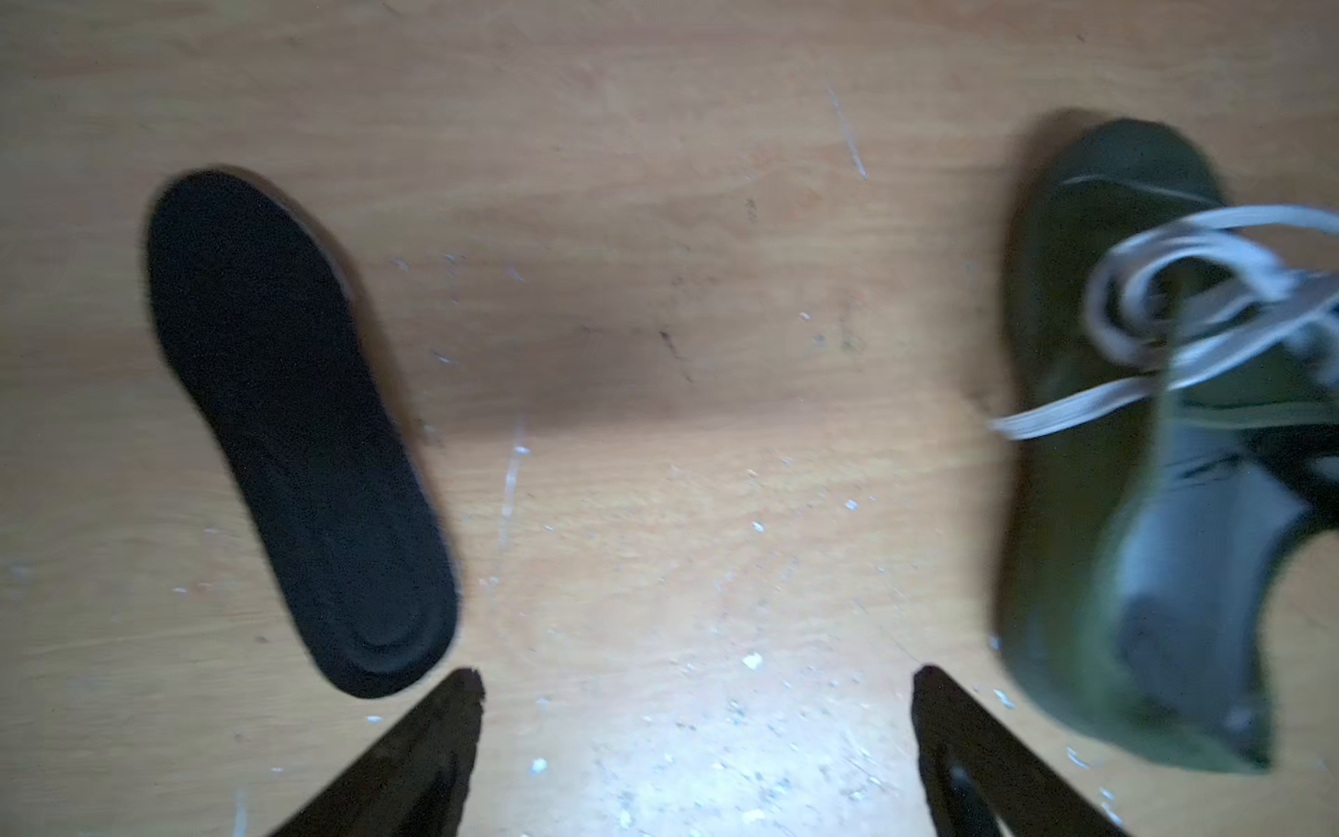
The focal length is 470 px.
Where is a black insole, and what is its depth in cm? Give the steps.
Position in the image: (290, 436)
Edge pixels: (192, 171), (424, 675)
Span in pixels = √((424 − 192)² + (675 − 171)²) = 555 px
True span ≈ 23.8 cm
Depth = focal length × true span / span in pixels = 470 × 23.8 / 555 = 20.2 cm
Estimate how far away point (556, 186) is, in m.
0.228
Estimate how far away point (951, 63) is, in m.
0.252
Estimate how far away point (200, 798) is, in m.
0.193
